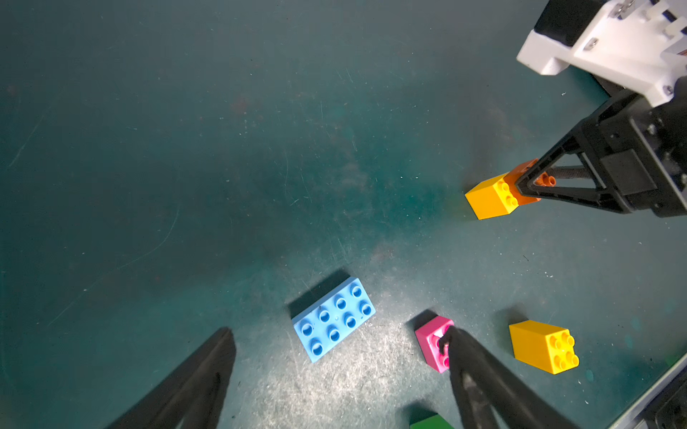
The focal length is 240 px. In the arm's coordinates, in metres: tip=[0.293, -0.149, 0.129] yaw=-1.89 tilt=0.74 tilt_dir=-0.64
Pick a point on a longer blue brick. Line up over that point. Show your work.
Longer blue brick: at (333, 319)
Where the gripper would land: (302, 304)
Gap right in the image ≈ 0.023 m
Gap up in the image ≈ -0.008 m
Image right, in the arm's axes = (cos(yaw), sin(yaw)) = (cos(-1.89), sin(-1.89)) = (-0.314, -0.949)
Image up, in the arm's axes = (-sin(yaw), cos(yaw)) = (0.949, -0.314)
Move = gap right × image right + gap up × image up = 0.023 × (-0.314, -0.949) + (-0.008) × (0.949, -0.314) = (-0.015, -0.019) m
Goal = tip + move = (0.293, -0.149) + (-0.015, -0.019) = (0.278, -0.168) m
Distance to move = √((-0.015)² + (-0.019)²) = 0.024 m
Already lined up (within 0.02 m)? 0.024 ≥ 0.02, so no
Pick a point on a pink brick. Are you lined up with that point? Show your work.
Pink brick: at (431, 341)
Where the gripper would land: (302, 304)
Gap right in the image ≈ 0.112 m
Gap up in the image ≈ -0.031 m
Image right, in the arm's axes = (cos(yaw), sin(yaw)) = (cos(-1.89), sin(-1.89)) = (-0.314, -0.949)
Image up, in the arm's axes = (-sin(yaw), cos(yaw)) = (0.949, -0.314)
Move = gap right × image right + gap up × image up = 0.112 × (-0.314, -0.949) + (-0.031) × (0.949, -0.314) = (-0.065, -0.097) m
Goal = tip + move = (0.293, -0.149) + (-0.065, -0.097) = (0.228, -0.246) m
Distance to move = √((-0.065)² + (-0.097)²) = 0.117 m
Lined up (within 0.02 m)? 0.117 ≥ 0.02, so no
